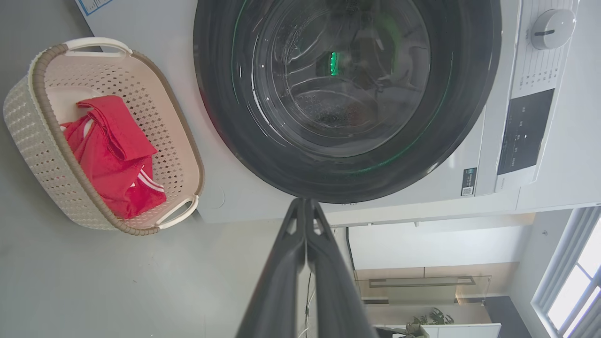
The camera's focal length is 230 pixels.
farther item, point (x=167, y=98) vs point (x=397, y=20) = point (x=167, y=98)
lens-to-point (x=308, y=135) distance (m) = 0.463
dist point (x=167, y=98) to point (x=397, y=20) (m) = 0.426
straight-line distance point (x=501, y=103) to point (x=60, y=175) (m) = 0.682
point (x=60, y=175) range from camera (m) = 0.291
